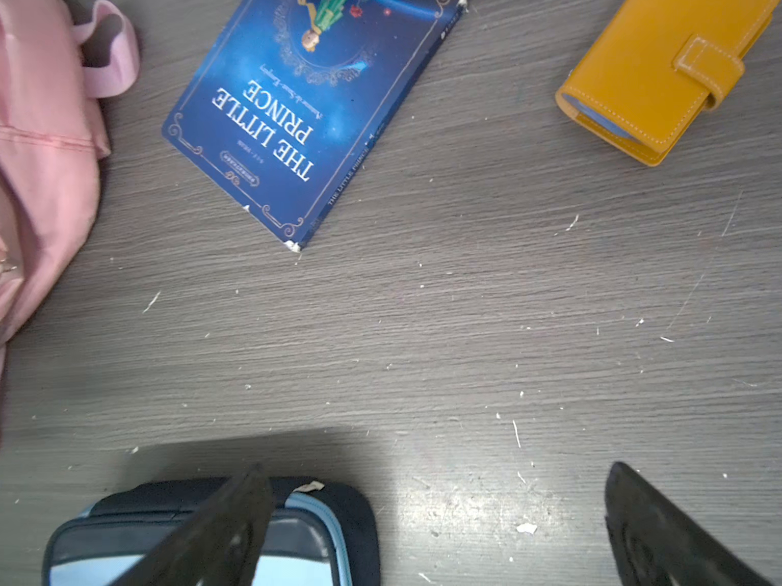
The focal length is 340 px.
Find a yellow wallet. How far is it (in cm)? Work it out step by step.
Position in the image: (666, 70)
Opposite edges: (617, 12), (728, 94)
Size in pixels = sqrt((728 - 617)^2 + (94 - 12)^2) = 138 px
Real size: about 7.9 cm
Distance = focal length * real size / size in pixels = 340 * 7.9 / 138 = 19.5 cm
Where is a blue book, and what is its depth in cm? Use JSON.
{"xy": [311, 100], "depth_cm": 25.4}
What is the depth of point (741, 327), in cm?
20.6
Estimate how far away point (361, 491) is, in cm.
24.8
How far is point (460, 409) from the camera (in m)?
0.236
